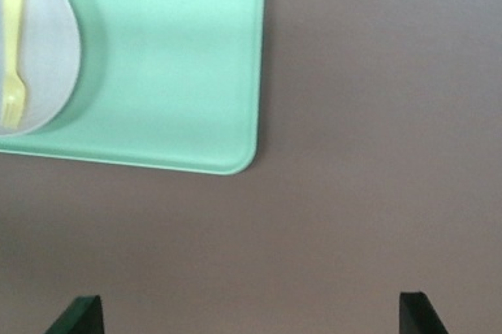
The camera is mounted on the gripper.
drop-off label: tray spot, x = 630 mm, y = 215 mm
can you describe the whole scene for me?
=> a mint green tray sits in the top left on a plain brownish-grey surface, with a whitish round plate and a pale yellow fork on it. two dark gripper fingers poke in at the bottom edge, and the rest of the surface is empty.
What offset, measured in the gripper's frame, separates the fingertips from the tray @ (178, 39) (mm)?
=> 90 to the left; 99 up; 344 forward
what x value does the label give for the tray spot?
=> 630 mm
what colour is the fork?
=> pale yellow
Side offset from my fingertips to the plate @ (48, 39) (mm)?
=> 225 to the left
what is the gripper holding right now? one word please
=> nothing
